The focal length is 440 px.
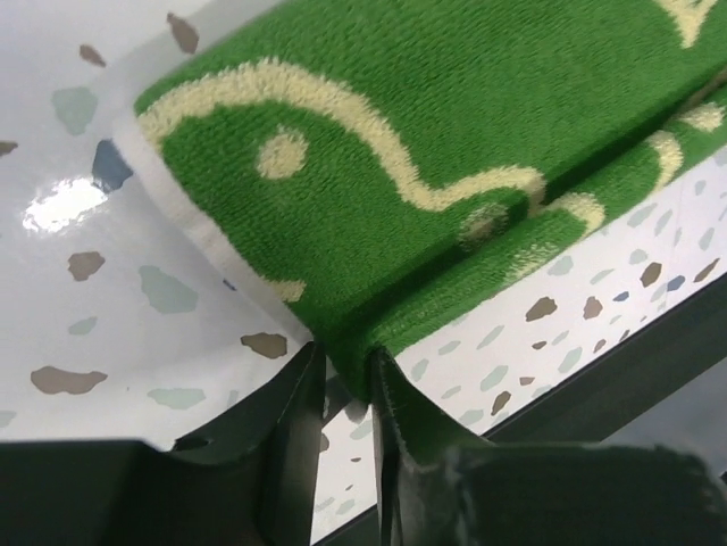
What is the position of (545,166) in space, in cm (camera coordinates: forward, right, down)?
(14.2, 5.6, -3.5)

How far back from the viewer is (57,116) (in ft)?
0.324

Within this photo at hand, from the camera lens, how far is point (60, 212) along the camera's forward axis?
0.361ft

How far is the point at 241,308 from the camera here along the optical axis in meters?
0.149

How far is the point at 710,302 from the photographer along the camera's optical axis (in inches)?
11.62

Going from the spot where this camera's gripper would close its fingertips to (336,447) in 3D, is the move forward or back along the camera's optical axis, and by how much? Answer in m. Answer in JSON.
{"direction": "forward", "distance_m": 0.069}

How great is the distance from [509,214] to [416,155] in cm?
4.5

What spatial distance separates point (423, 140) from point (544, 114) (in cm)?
4.1

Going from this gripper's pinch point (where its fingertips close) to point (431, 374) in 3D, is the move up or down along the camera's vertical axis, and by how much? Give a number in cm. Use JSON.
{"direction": "down", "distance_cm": 2.3}

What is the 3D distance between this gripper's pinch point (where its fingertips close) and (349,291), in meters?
0.021

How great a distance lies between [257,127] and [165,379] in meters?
0.098

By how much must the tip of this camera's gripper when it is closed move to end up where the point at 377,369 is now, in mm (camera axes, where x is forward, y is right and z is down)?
(-33, 10, 0)

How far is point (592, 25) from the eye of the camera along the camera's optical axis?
0.392 feet

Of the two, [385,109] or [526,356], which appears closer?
[385,109]

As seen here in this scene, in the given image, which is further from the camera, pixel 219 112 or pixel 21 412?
pixel 21 412

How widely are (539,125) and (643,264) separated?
0.485 feet

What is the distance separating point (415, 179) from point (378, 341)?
0.180ft

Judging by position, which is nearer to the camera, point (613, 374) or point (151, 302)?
point (151, 302)

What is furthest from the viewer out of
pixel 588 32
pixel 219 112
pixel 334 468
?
pixel 334 468

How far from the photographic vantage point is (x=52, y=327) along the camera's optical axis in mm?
126

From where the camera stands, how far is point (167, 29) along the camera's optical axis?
0.098 m

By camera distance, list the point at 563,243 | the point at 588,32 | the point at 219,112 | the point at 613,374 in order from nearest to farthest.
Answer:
the point at 219,112, the point at 588,32, the point at 563,243, the point at 613,374

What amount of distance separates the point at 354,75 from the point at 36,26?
2.59 inches

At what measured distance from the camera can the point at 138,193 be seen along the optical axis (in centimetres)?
11.5

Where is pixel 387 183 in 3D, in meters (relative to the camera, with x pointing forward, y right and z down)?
(0.123, 0.005, -0.026)

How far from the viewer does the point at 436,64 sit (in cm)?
10.8

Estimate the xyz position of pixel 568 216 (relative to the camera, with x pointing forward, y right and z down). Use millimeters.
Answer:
(147, 66, -20)
